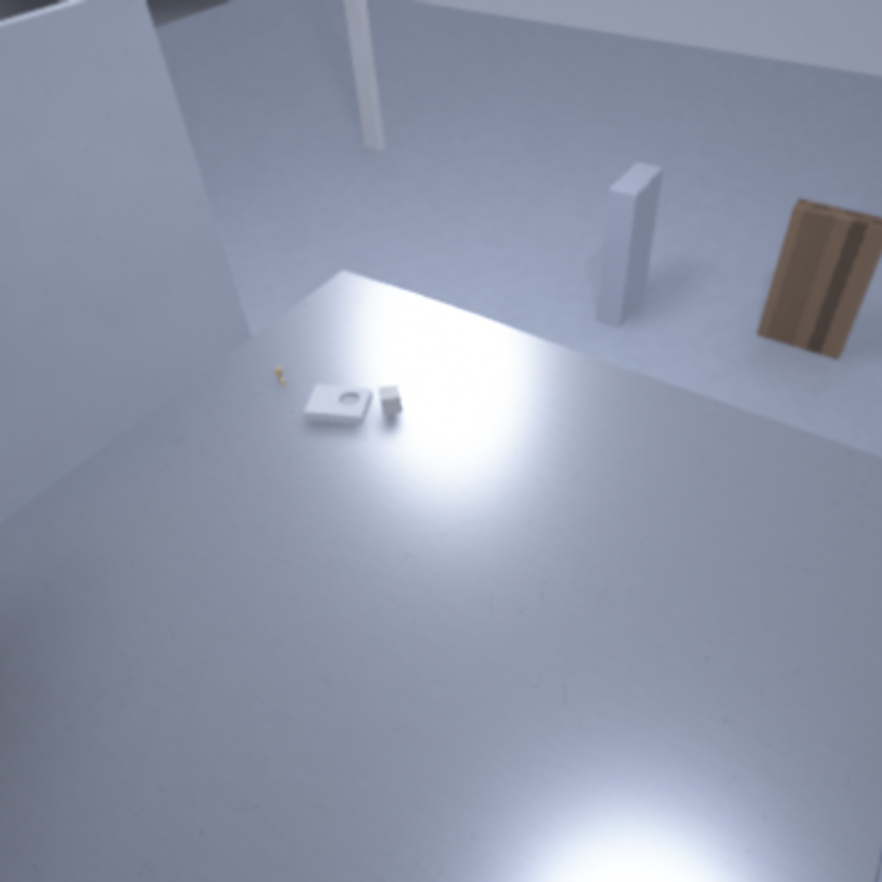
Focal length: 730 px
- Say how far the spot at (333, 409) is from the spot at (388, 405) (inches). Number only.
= 3
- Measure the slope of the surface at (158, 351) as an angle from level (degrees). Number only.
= 90
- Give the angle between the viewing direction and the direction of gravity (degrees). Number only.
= 45
